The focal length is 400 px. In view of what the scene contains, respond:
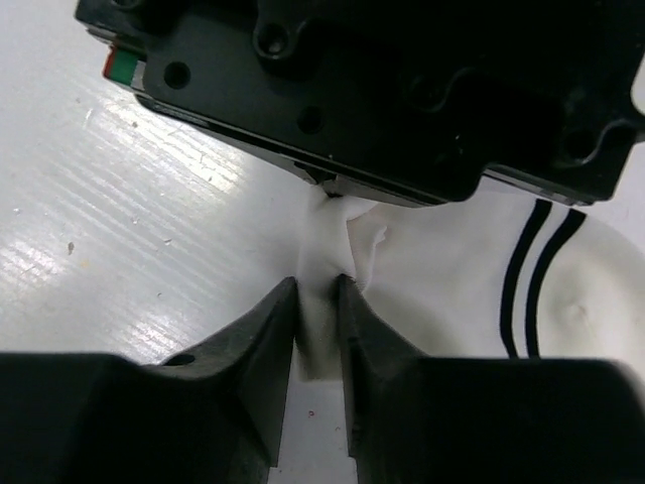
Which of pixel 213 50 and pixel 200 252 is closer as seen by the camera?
pixel 213 50

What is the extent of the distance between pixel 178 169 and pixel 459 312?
12.4 cm

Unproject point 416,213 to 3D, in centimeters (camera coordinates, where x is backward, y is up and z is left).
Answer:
(-15.9, 1.1, -3.4)

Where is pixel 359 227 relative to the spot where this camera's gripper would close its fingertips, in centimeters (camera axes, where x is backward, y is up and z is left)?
(-0.2, 2.3, -1.6)

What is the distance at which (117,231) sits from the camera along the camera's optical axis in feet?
0.475

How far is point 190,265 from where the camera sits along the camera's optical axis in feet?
0.484

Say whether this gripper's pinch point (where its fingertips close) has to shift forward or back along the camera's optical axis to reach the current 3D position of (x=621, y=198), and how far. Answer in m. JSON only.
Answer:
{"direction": "forward", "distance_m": 0.027}

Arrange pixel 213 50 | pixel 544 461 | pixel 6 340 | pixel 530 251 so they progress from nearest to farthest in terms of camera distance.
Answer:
pixel 544 461, pixel 213 50, pixel 6 340, pixel 530 251

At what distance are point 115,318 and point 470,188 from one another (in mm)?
135

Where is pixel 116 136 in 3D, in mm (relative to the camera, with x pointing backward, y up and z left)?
(-147, 39, 80)

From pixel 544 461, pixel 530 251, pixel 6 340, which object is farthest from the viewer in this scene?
pixel 530 251

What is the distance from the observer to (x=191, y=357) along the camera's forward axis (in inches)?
3.04

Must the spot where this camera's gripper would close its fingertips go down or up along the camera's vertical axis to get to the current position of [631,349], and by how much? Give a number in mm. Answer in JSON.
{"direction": "down", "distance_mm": 29}

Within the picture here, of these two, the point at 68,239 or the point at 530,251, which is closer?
the point at 68,239

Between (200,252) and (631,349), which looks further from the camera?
(631,349)

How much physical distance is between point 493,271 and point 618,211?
0.067 metres

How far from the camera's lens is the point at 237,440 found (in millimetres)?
68

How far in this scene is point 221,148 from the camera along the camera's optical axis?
152 mm

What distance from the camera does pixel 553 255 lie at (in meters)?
0.169

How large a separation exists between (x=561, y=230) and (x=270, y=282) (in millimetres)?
127

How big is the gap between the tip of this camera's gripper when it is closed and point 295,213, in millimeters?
31

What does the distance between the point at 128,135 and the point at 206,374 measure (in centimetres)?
12.0

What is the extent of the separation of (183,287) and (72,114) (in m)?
0.077

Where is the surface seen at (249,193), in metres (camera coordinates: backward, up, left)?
(-0.153, 0.018, 0.031)

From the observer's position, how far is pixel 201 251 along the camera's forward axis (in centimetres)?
14.9

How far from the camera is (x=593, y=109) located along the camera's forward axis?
4.9 centimetres

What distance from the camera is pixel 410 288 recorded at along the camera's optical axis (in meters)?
0.158
